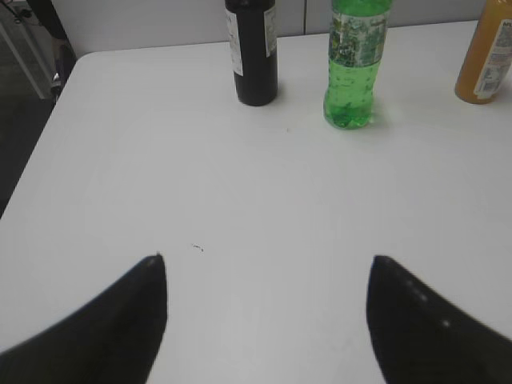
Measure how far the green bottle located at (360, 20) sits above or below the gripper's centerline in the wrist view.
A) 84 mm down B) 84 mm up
B)
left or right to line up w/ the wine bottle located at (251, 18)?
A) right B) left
B)
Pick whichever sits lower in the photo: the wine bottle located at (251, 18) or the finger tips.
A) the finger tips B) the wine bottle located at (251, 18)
A)
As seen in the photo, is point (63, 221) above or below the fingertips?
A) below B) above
B)
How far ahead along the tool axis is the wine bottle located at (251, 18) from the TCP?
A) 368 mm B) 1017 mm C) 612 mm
A)
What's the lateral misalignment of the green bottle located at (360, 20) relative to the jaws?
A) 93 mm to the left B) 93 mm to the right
B)
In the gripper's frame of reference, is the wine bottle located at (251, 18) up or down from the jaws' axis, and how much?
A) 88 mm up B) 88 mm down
A)
